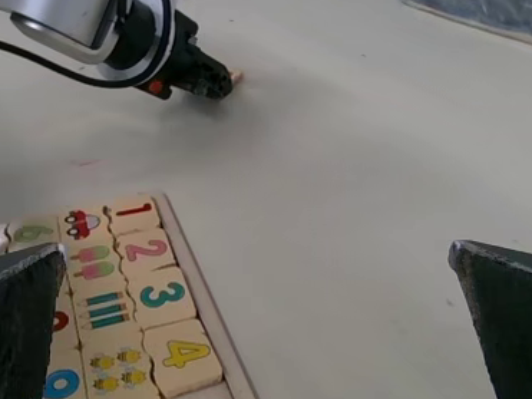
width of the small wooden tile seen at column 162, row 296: 1.0 in
